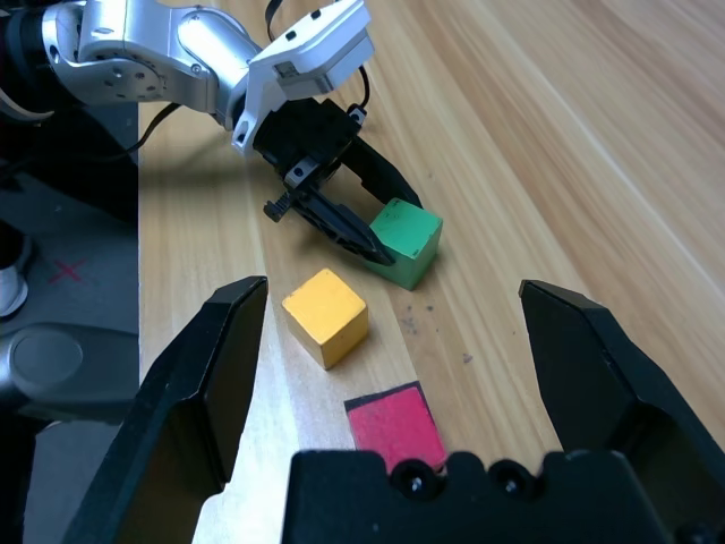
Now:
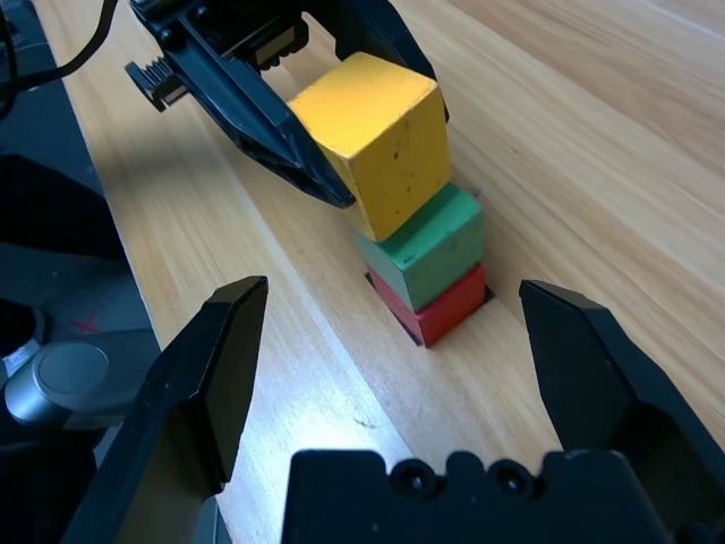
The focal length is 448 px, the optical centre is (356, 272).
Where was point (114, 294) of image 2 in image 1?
[107, 249]
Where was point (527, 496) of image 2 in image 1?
on the gripper
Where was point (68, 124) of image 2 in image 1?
hidden
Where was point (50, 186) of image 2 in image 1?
[85, 133]
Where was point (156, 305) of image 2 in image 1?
[147, 351]
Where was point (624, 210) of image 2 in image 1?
hidden
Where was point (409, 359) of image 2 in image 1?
hidden
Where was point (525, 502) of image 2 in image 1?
on the gripper
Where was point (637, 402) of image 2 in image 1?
on the gripper
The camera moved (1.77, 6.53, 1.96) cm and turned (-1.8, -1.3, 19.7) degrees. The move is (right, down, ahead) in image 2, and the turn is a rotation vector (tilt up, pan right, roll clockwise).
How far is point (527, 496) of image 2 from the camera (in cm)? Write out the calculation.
Same point in image 1: it moves with the camera, so can't triangulate
Estimated depth ≈ 5.9 cm
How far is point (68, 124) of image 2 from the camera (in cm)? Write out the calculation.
Same point in image 1: hidden, so can't triangulate
Estimated depth ≈ 146.8 cm
